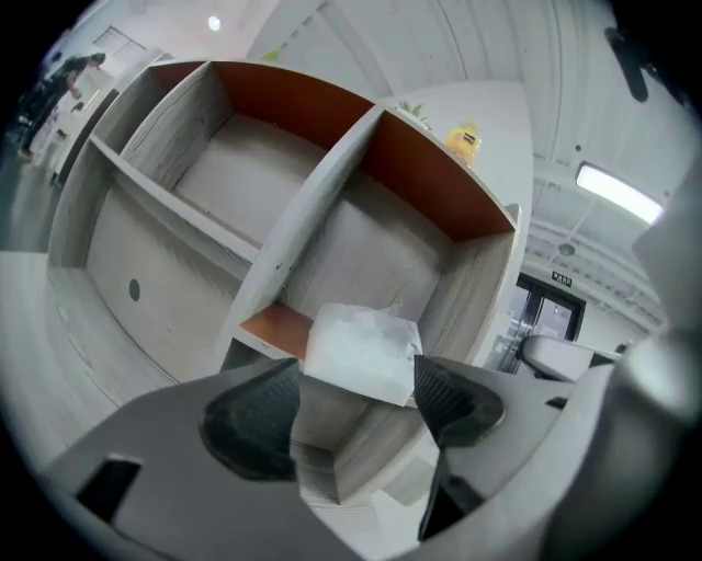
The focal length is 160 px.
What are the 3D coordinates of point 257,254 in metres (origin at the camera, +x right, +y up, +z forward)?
(-0.077, 0.019, 0.120)

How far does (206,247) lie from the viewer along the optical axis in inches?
8.46

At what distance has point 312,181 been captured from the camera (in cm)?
12.4

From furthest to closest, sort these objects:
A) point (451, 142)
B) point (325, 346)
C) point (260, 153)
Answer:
1. point (260, 153)
2. point (451, 142)
3. point (325, 346)

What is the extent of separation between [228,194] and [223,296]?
6.83 inches

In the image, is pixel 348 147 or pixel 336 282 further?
pixel 336 282

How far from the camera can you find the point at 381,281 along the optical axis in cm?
28.0

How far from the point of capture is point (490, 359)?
2.013m

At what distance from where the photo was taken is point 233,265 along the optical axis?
0.225 meters

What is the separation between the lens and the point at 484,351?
258mm

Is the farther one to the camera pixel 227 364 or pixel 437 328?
pixel 437 328

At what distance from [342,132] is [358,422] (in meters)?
0.515

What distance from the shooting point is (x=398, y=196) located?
0.277 m

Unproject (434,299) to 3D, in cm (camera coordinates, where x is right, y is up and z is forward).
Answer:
(14.9, -3.8, 28.5)

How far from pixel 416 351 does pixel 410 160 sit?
0.235m

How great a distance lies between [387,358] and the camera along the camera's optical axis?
132 millimetres

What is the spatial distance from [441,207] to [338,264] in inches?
7.72
